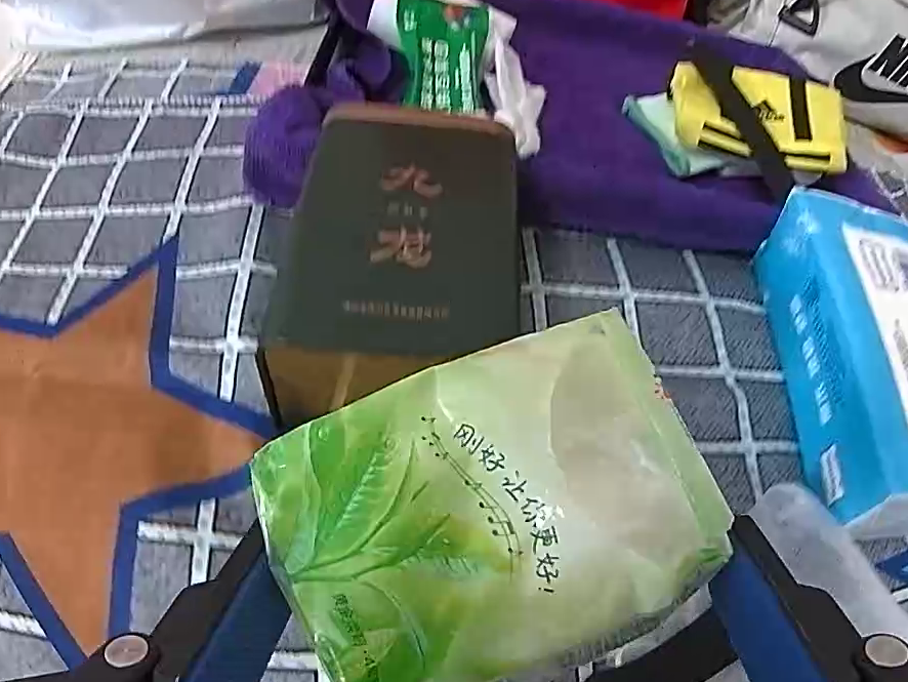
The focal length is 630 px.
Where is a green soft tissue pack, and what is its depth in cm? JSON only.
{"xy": [501, 516], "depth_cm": 10.1}
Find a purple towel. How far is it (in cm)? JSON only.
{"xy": [597, 173], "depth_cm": 27.8}
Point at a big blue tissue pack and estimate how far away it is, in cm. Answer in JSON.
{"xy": [900, 442], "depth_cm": 20.2}
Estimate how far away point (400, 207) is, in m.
0.205
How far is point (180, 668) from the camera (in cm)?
6.9
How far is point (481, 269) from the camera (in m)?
0.197
